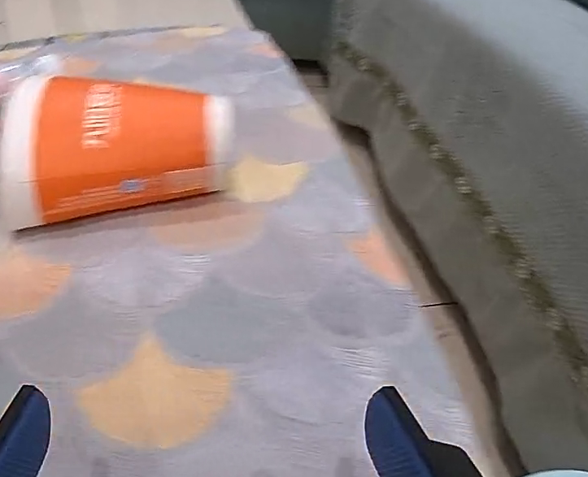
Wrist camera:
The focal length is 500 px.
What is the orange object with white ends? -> A cup lying on its side
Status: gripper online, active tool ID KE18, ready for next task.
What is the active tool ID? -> The active tool ID is KE18.
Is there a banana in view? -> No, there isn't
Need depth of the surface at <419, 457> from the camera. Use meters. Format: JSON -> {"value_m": 0.088}
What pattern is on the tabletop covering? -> Overlapping fish-scale shapes
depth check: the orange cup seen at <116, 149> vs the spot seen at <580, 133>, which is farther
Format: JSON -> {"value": "spot seen at <580, 133>"}
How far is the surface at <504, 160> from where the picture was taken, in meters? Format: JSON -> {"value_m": 0.586}
